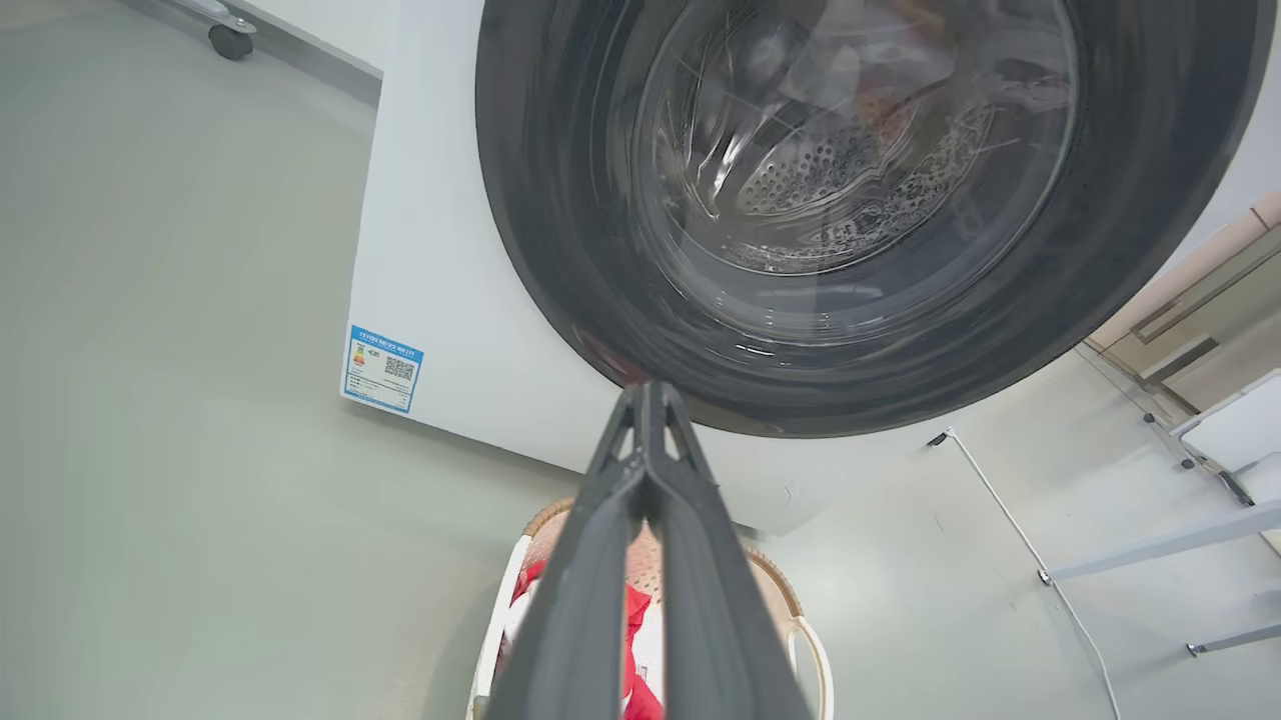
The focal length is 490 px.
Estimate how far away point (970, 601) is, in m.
0.94
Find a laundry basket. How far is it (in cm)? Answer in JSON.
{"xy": [535, 543], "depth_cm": 42.5}
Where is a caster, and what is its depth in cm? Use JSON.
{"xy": [233, 46], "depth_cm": 80.4}
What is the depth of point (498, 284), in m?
0.41
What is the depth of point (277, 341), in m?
0.55
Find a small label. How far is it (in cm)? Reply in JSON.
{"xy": [384, 363], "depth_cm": 48.8}
